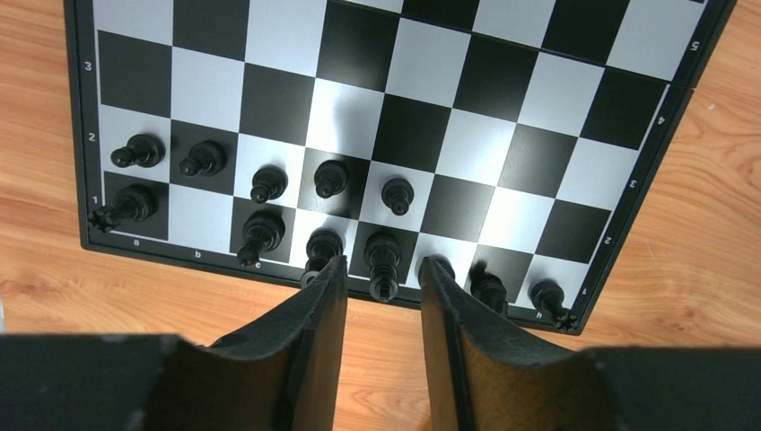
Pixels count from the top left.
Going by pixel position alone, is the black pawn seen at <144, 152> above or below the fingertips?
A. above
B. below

A

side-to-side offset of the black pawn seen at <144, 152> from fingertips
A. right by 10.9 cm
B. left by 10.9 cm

B

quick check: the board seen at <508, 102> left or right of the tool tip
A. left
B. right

B

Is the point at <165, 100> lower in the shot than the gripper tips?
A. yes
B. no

B

